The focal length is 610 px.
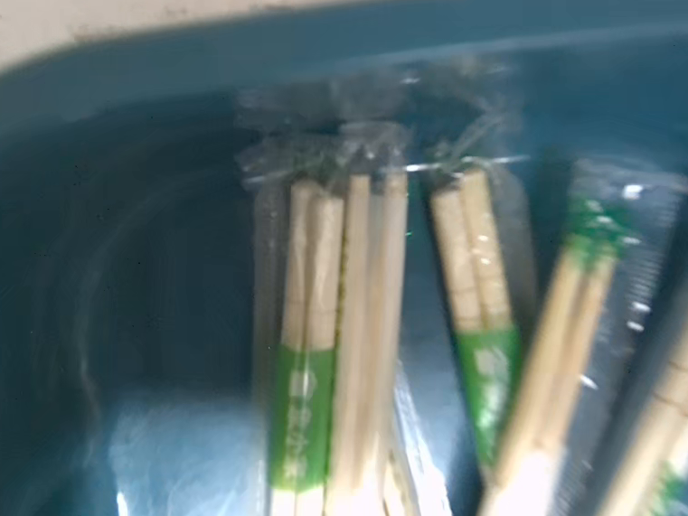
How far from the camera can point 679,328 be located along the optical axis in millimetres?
119

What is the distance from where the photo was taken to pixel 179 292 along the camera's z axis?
117mm

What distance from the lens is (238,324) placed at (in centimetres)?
12.0

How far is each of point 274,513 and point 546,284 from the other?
0.067 m

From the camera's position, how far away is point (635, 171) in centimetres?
11.6

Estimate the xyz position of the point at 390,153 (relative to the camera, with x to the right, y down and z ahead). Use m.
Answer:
(0.008, -0.018, 0.110)

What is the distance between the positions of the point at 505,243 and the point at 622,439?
42mm

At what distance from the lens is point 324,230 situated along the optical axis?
10.8 centimetres

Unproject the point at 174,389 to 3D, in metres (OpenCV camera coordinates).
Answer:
(-0.035, 0.025, 0.121)

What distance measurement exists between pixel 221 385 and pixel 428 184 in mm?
55

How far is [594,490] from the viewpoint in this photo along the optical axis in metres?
0.124

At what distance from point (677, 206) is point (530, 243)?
2.8 centimetres

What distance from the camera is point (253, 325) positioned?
4.72 inches

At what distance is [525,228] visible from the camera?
0.387 ft

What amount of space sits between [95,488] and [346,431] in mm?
53

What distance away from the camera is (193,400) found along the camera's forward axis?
0.401ft

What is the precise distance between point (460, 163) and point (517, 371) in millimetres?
39

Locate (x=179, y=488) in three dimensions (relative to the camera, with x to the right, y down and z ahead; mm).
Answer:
(-35, 45, 125)
